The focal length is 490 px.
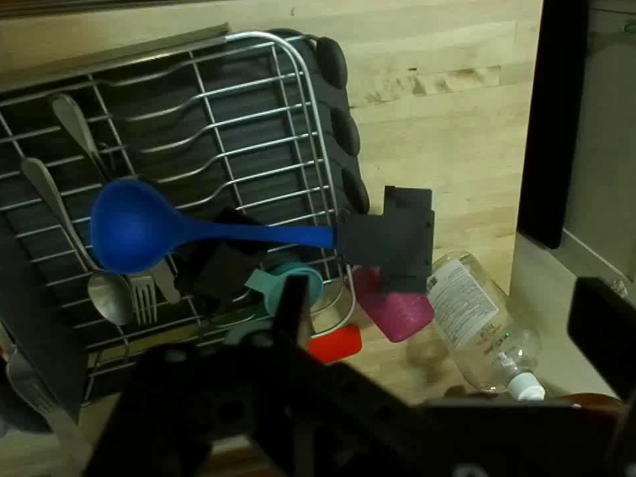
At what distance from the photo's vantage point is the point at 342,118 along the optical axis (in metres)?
0.427

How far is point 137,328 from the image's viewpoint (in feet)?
1.896

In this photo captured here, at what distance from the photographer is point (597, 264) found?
1074mm

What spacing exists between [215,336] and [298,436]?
0.510 metres

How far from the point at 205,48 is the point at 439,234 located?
0.367m

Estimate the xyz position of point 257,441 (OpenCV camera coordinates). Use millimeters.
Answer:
(-14, 48, 115)

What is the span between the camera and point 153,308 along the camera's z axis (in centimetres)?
56.5

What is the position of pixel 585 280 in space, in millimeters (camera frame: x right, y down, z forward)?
(84, 13, 148)

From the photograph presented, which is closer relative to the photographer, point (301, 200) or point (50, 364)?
point (50, 364)

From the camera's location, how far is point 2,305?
41.9cm

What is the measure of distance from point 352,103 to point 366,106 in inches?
0.66

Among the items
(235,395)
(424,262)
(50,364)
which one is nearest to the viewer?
(235,395)

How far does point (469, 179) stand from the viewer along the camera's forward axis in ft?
2.004

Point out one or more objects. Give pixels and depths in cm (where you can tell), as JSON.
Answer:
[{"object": "teal cup", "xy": [313, 286]}, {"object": "metal spoon", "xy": [110, 298], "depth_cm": 52.5}, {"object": "blue spoon", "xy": [147, 228], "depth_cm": 44.5}, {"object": "fork", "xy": [144, 301], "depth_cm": 55.5}, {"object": "dark block", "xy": [385, 242], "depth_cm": 42.9}]

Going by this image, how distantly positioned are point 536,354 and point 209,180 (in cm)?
39.4

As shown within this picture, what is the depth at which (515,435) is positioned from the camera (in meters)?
0.086

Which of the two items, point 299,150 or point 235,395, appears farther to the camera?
point 299,150

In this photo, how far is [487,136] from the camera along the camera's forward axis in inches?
23.12
